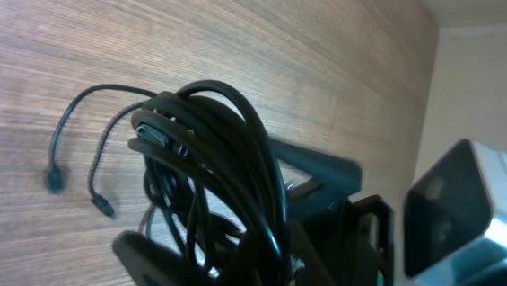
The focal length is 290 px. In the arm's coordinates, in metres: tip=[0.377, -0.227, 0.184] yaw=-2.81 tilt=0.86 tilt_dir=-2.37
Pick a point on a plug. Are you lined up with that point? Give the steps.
Plug: at (100, 201)
Spot straight below the gripper: (96, 148)
Gap right in the image ≈ 0.001 m
Gap up in the image ≈ -0.045 m
Image right, in the arm's axes = (cos(yaw), sin(yaw)) = (cos(-2.81), sin(-2.81)) = (-0.946, -0.326)
Image up, in the arm's axes = (-sin(yaw), cos(yaw)) = (0.326, -0.946)
Move = gap right × image right + gap up × image up = 0.001 × (-0.946, -0.326) + (-0.045) × (0.326, -0.946) = (-0.016, 0.042) m
New position = tip + move = (0.377, -0.227) + (-0.016, 0.042) = (0.361, -0.185) m
Length of the move = √((-0.016)² + 0.042²) = 0.045 m
Lined up (within 0.02 m)? 0.045 ≥ 0.02, so no
